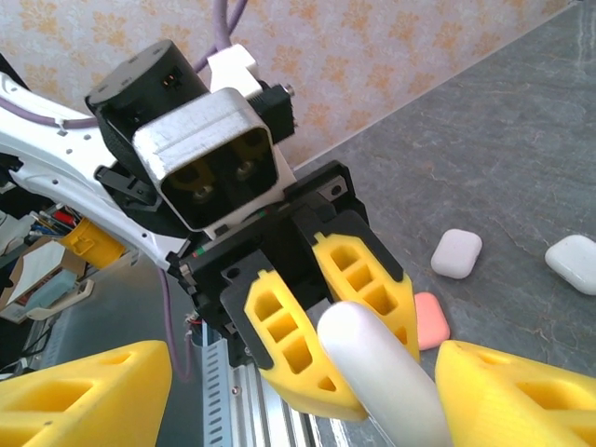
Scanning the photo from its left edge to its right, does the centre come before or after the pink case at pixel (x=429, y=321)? Before
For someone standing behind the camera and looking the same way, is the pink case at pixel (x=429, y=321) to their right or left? Right
